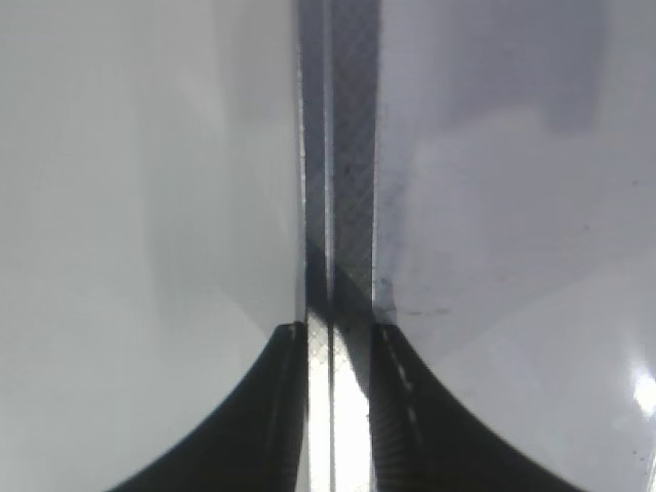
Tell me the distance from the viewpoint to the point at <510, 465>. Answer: Approximately 6.6cm.
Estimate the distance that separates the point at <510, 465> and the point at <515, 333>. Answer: Roughly 6.1cm.
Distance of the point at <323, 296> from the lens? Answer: Estimated at 11.5cm.
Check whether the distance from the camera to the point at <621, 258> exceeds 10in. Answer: no
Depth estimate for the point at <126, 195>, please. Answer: It's roughly 11.0cm from the lens.
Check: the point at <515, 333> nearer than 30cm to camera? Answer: yes
